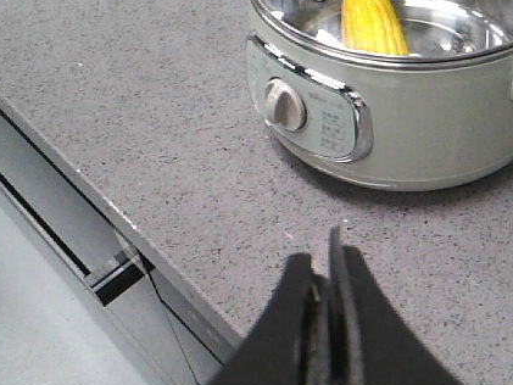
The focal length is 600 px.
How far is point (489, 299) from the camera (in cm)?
39.6
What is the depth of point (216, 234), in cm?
44.3
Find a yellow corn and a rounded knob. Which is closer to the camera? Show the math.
Yellow corn: at (371, 22), depth ≈ 46.3 cm
Rounded knob: at (284, 105), depth ≈ 41.2 cm
Compare the depths: 41.2 < 46.3
Closer to the camera: rounded knob
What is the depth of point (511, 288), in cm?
40.1
